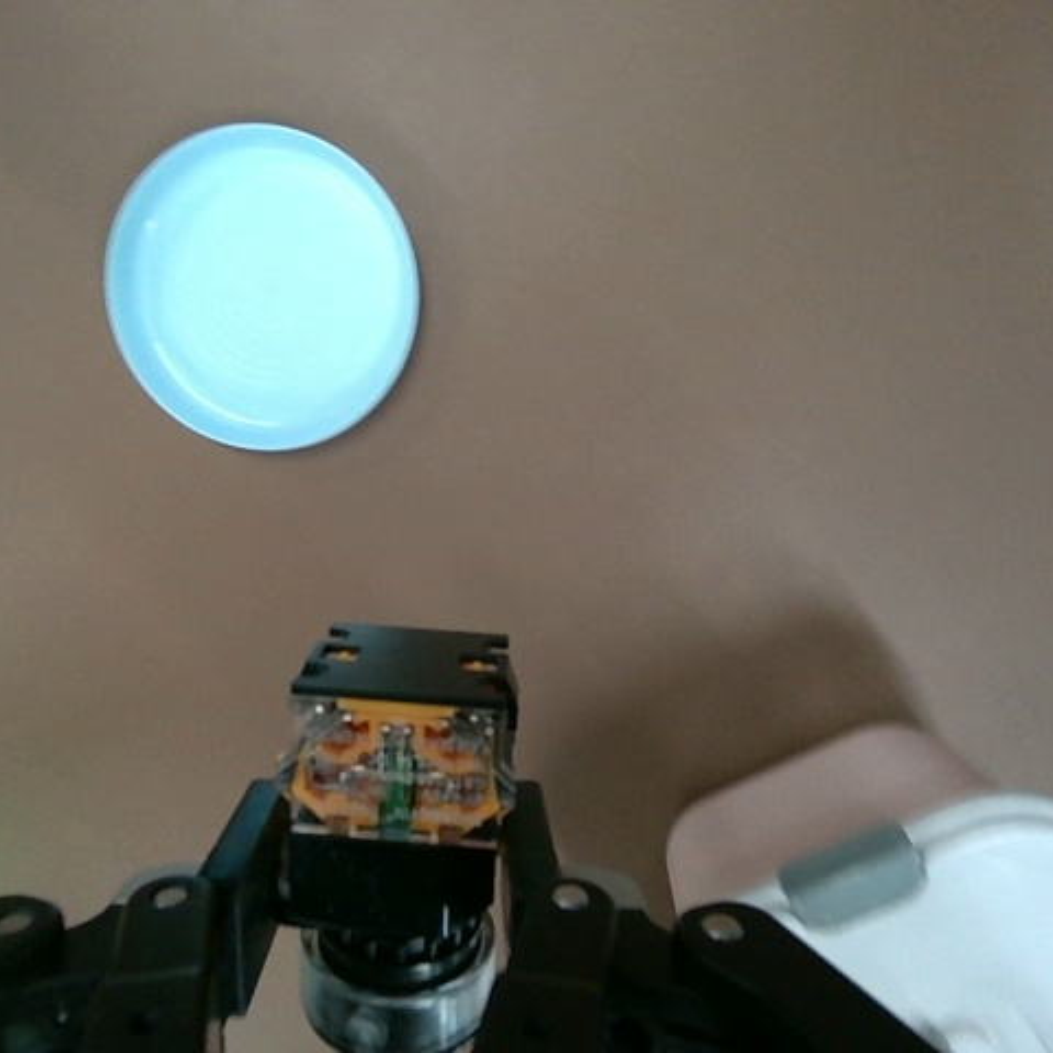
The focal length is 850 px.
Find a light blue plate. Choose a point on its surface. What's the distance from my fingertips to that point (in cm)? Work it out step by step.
Where the fingertips would meet: pixel (392, 857), depth: about 16.4 cm
Light blue plate: pixel (259, 253), depth: about 51.1 cm
Ahead = object depth - fingertip depth = 51.1 - 16.4 = 34.7 cm
Right of the fingertips: about -10.2 cm
Down from the fingertips: about -23.3 cm
Total distance = sqrt(ahead^2 + right^2 + down^2) = sqrt(34.7^2 + (-10.2)^2 + (-23.3)^2) = 43.0 cm
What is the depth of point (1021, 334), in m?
0.490
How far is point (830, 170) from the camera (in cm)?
47.7
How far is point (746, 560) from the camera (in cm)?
53.5
